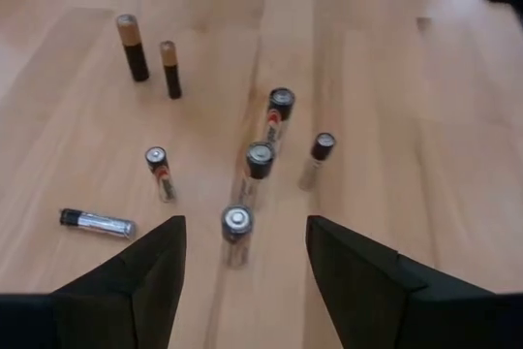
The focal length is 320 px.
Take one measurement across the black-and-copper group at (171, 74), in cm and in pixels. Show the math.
Real span ≈ 4.2 cm
Endpoints: (166, 40), (175, 98)
Apparent span = √((175 - 166)² + (98 - 40)²) = 59 px
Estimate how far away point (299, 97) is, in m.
0.238
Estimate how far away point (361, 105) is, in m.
0.233
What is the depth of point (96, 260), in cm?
17.2
